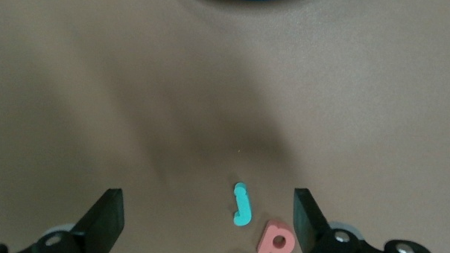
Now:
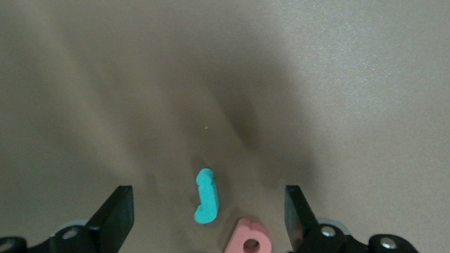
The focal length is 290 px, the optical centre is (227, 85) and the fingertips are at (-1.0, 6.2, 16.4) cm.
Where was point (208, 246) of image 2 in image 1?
[245, 244]
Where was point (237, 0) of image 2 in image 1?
[258, 54]
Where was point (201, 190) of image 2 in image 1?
[238, 199]
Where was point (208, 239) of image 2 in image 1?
[244, 238]
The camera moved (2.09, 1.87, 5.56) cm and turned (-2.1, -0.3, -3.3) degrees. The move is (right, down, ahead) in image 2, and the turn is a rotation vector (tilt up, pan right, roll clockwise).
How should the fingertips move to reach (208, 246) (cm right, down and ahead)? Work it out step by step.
Match in image 1: (245, 244)
Lens distortion: small
Corrected for the turn = (245, 244) rotated by (2.1, 0.3, 3.3) degrees = (237, 231)
Shift in x = 237 − 208 = 29 px
Pixels from centre = 237 − 227 = 10 px
Depth = (focal length × move right − pixels from centre × move ahead) ÷ shift = (290 × 2.09 − 10 × 5.56) ÷ 29 = (606.1 − 55.6) ÷ 29 = 550.5 ÷ 29 = 19.0 cm
Right of the camera ≈ -1.2 cm
Down from the camera ≈ 10.7 cm
From the fingertips = (right, down, depth) − fingertips = (-1.2, 10.7, 19.0) − (-1.0, 6.2, 16.4) = (-0.2, 4.5, 2.6) cm
Is that point where the fingertips would close? no
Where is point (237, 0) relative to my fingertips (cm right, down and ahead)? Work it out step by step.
Match in image 1: (258, 54)
Lens distortion: small
Corrected for the turn = (258, 54) rotated by (2.1, 0.3, 3.3) degrees = (262, 45)
Shift in y = 45 − 0 = 45 px
Pixels from centre = 45 − 85 = -40 px
Depth = (focal length × move down − pixels from centre × move ahead) ÷ shift = (290 × 1.87 − (-40) × 5.56) ÷ 45 = (542.3 − (-222.4)) ÷ 45 = 764.7 ÷ 45 = 17.0 cm
Right of the camera = (x − centre x) × depth ÷ focal length = (237 − 227) × 17.0 ÷ 290 = 0.6 cm
Down from the camera = (y − centre y) × depth ÷ focal length = (0 − 85) × 17.0 ÷ 290 = -5.0 cm
From the fingertips = (right, down, depth) − fingertips = (0.6, -5.0, 17.0) − (-1.0, 6.2, 16.4) = (1.6, -11.2, 0.6) cm
Is that point where the fingertips would close? no
